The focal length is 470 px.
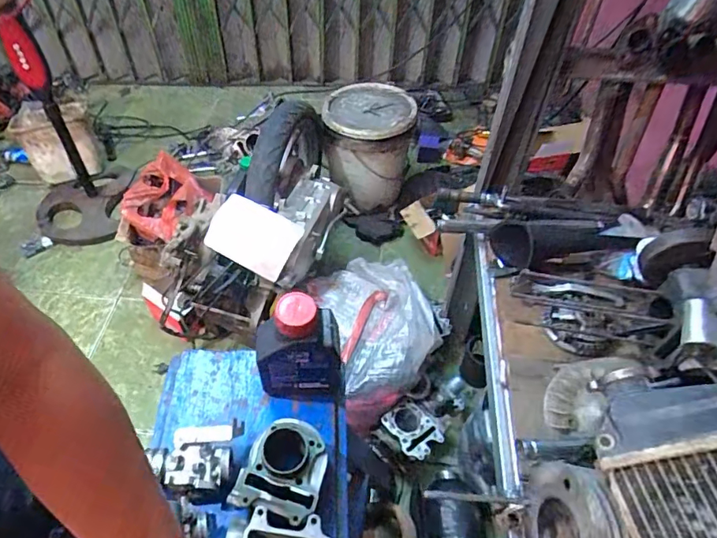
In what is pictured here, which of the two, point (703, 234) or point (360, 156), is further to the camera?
point (360, 156)

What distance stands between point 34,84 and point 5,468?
116.9cm

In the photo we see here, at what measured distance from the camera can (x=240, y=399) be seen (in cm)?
69.4

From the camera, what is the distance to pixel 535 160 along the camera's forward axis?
1.58 metres

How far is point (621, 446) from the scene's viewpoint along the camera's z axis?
41.2cm

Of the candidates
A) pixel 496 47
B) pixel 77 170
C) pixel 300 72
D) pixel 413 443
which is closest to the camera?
pixel 413 443

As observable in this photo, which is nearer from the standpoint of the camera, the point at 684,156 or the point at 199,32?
the point at 684,156

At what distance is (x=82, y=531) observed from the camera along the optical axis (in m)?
0.32

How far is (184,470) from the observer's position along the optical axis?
577mm

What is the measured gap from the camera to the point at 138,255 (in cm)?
133.5

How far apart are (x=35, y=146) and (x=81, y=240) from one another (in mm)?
387

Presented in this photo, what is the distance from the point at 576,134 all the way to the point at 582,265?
934 mm

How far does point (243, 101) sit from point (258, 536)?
190.3 centimetres

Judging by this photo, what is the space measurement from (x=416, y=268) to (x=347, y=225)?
0.28 metres

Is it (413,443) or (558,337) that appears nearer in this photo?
(558,337)

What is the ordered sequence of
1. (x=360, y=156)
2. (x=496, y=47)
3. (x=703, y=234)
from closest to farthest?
1. (x=703, y=234)
2. (x=360, y=156)
3. (x=496, y=47)

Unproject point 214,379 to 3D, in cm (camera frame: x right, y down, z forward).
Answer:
(-22.3, 16.9, 70.9)

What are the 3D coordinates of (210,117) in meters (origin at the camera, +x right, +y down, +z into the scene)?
(-0.618, -0.630, 1.924)

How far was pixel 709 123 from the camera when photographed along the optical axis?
0.84m

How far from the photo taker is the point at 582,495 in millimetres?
424

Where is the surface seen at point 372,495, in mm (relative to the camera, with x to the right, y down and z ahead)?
(27, 480, 1013)

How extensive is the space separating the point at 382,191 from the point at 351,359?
24.87 inches

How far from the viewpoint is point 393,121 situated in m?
1.38
